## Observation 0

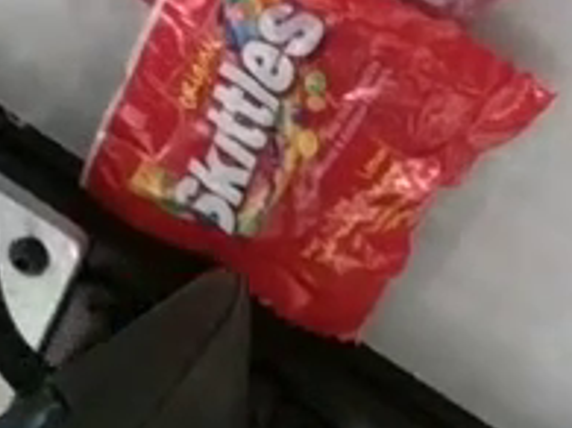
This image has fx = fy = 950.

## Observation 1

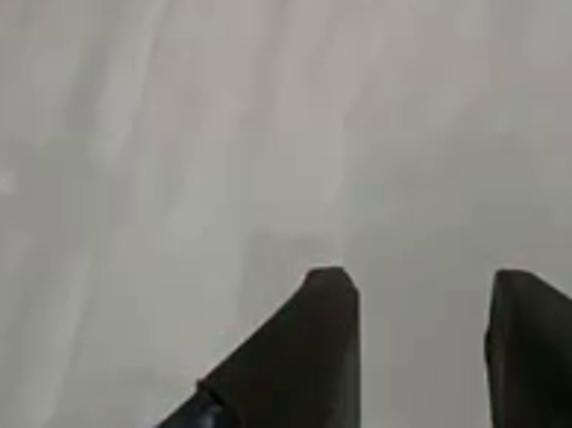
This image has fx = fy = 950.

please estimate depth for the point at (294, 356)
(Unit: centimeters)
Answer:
8
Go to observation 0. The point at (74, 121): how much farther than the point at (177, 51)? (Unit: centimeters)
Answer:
3
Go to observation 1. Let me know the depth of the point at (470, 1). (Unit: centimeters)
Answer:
20
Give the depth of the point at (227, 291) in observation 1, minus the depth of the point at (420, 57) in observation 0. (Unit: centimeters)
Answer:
5
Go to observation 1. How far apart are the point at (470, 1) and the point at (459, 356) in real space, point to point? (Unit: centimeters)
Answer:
7
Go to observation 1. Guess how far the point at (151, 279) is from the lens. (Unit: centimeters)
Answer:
21
